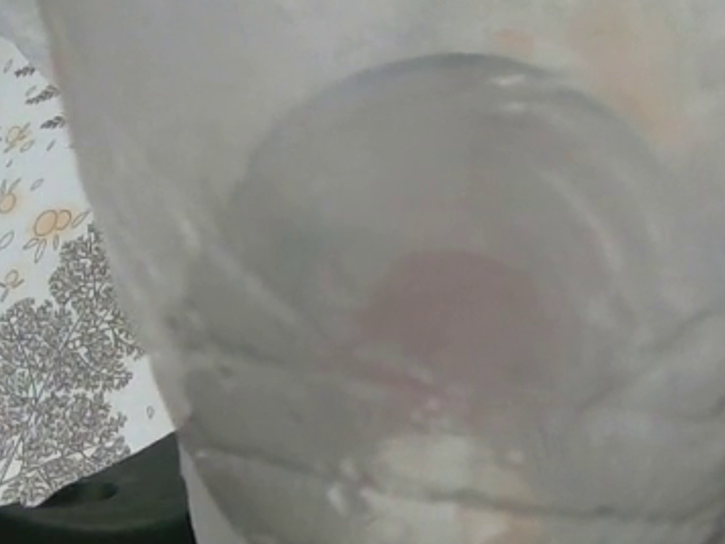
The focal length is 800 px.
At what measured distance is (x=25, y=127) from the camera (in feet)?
1.168

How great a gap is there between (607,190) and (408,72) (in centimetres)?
1.7

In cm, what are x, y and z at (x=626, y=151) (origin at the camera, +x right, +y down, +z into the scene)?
(1.9, -0.9, 5.6)

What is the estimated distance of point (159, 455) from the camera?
0.089 m

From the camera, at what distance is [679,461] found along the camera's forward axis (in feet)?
0.195

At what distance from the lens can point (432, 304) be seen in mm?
58

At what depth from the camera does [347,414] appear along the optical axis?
0.061 meters

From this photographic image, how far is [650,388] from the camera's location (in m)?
0.059

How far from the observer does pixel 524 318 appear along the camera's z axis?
57mm

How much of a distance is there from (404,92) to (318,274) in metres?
0.015

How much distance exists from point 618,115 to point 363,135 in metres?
0.019

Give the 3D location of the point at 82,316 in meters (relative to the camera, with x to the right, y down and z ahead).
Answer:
(-0.102, 0.016, 0.307)

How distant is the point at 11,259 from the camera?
0.329 metres

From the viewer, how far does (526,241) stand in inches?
2.22

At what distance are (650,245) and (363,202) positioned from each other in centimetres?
2.1

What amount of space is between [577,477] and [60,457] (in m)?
0.261

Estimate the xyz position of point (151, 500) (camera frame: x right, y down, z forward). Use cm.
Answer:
(-1.9, 2.0, 7.5)
